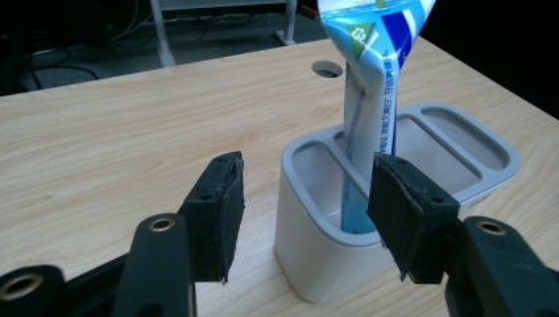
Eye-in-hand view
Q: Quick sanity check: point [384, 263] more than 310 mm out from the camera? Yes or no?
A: no
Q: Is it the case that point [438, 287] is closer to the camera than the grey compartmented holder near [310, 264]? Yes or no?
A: no
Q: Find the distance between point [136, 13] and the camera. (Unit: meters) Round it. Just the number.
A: 1.62
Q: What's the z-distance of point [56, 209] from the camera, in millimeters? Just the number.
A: 253
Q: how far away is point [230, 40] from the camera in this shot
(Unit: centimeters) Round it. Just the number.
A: 176
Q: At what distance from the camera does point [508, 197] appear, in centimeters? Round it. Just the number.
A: 31
